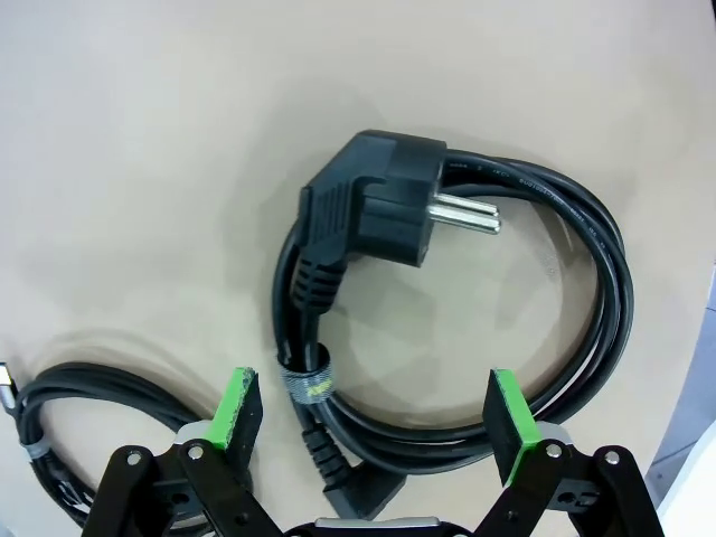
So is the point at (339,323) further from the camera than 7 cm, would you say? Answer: yes
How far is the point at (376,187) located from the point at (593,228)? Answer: approx 8.7 cm
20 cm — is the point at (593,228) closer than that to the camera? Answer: yes
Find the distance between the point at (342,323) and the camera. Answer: Somewhere near 15.6 cm.
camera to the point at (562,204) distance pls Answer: The point at (562,204) sits about 12.4 cm away.
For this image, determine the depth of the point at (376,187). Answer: It's roughly 9.7 cm from the lens.
